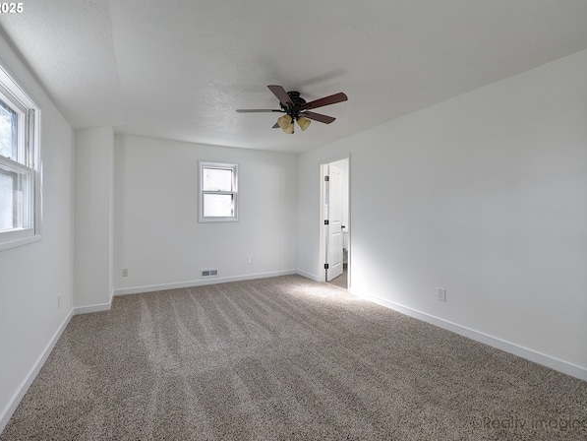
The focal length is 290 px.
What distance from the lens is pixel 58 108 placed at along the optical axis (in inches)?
115

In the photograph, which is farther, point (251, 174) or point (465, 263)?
point (251, 174)

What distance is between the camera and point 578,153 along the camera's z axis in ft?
7.40

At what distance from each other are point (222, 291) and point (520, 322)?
3.76 meters

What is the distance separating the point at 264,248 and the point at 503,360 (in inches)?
158

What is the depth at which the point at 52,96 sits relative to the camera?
2.67 meters

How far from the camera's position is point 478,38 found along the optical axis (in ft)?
6.79

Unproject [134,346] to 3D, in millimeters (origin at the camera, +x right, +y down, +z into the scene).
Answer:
(-1502, 1192, 2767)

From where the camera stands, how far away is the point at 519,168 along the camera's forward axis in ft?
8.50

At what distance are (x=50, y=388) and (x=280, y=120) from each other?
2.86 m

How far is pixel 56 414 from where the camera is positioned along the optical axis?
1.84 metres

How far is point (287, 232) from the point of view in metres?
5.94

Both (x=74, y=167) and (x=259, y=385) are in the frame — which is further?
(x=74, y=167)

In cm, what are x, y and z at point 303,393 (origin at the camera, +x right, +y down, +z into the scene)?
(7, 121, 205)

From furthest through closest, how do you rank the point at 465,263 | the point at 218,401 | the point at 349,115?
the point at 349,115 → the point at 465,263 → the point at 218,401

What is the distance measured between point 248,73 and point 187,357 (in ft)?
8.34

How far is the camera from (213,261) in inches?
204

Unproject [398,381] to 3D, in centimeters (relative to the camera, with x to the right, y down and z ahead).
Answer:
(79, 120, 220)

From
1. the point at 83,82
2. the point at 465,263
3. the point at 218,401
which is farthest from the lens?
the point at 465,263

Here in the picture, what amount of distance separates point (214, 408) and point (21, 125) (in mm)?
2557

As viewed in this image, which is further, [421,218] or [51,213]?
[421,218]

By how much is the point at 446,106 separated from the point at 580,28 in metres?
1.24

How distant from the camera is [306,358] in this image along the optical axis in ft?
8.34
